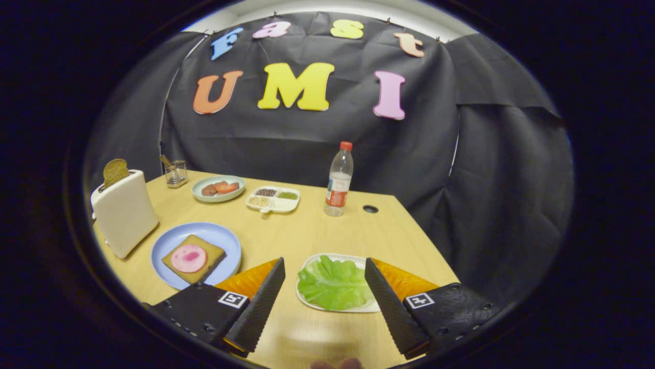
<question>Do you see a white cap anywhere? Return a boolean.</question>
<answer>False</answer>
<question>How far off is pixel (247, 161) from whoever took this picture? Tell me briefly.</question>
<answer>0.762 m.</answer>
<question>Which is nearest the camera out of pixel (255, 218) and the white tray located at (307, 301)? Tell me briefly.</question>
<answer>The white tray located at (307, 301).</answer>
<question>Find a blue plate. Give the pixel, then the depth in metres.</question>
<answer>(224, 239), 0.270 m</answer>
<question>Locate the red cap and estimate the distance from the camera (metres).</question>
<answer>(346, 146), 0.420 m</answer>
<question>How far away does the wooden table located at (286, 230) sit from the point where this was shot? Tell me briefly.</question>
<answer>It's roughly 0.374 m from the lens.</answer>
